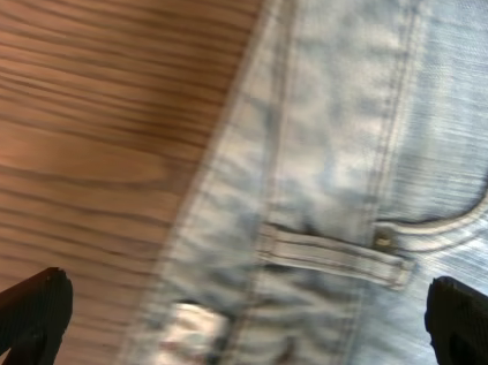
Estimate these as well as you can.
Could you work out the full three-part move from my fingertips to the denim (cm)? Digits only. Positive means left and up and forward.
[-6, 1, 5]

